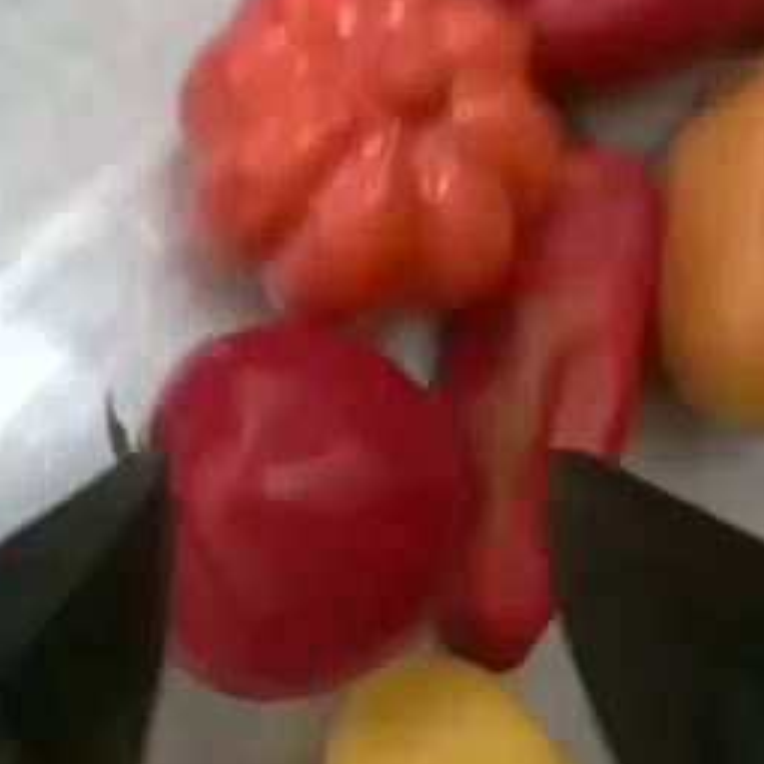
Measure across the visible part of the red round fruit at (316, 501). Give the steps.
Real size ≈ 6.3 cm
Edge pixels: (302, 322), (332, 683)
Apparent size = √((332 − 302)² + (683 − 322)²) = 362 px
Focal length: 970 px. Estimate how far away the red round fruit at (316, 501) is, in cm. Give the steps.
Distance = focal length × real size ÷ apparent size = 970 × 6.3 ÷ 362 = 16.9 cm
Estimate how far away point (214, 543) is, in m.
0.159
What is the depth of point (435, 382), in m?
0.229
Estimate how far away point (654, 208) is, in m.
0.220
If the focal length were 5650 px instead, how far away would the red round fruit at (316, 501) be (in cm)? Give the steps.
Distance = focal length × real size ÷ apparent size = 5650 × 6.3 ÷ 362 = 98.3 cm
